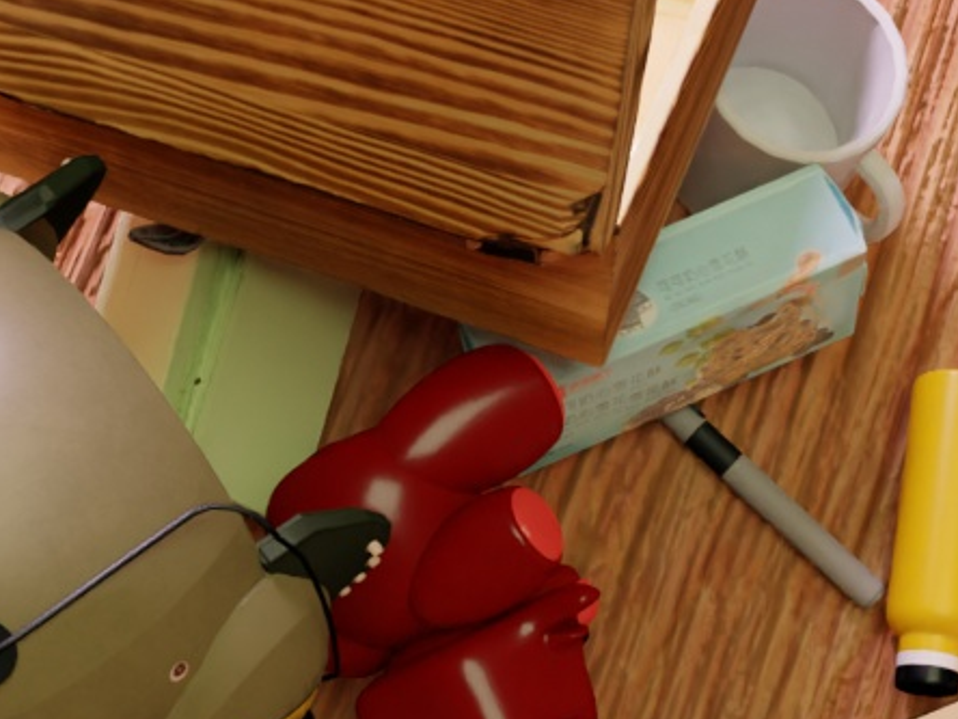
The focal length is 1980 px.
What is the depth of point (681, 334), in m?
0.836
